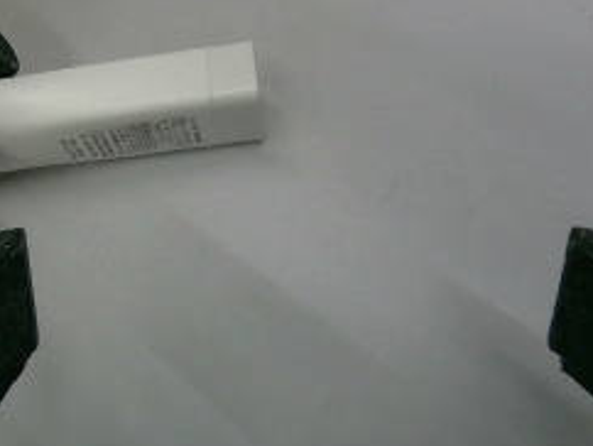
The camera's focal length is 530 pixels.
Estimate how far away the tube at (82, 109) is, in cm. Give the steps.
Actual span ≈ 2.4 cm
Edges: (77, 66), (90, 161)
Span in the image = √((90 − 77)² + (161 − 66)²) = 96 px
Distance = focal length × actual span / span in the image = 530 × 2.4 / 96 = 13.2 cm
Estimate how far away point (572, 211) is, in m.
0.123
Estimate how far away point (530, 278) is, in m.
0.118
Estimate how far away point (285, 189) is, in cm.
13.6
